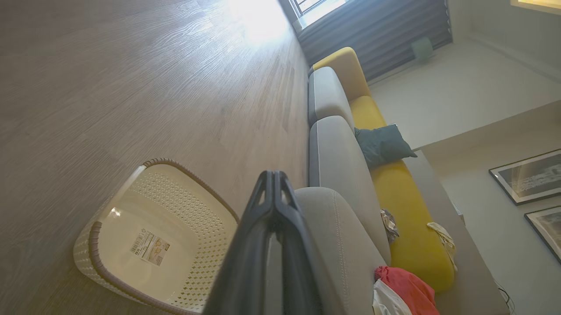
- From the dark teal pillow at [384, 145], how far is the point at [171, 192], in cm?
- 184.9 cm
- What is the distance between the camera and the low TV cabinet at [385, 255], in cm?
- I don't see a low TV cabinet.
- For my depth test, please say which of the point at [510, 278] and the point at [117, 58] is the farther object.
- the point at [510, 278]
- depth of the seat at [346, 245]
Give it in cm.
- 59.5 cm
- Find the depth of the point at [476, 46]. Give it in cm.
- 279.7 cm
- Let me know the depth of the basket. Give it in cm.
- 42.4 cm
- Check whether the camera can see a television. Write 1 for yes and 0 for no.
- 0
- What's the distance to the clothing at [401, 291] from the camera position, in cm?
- 55.2 cm
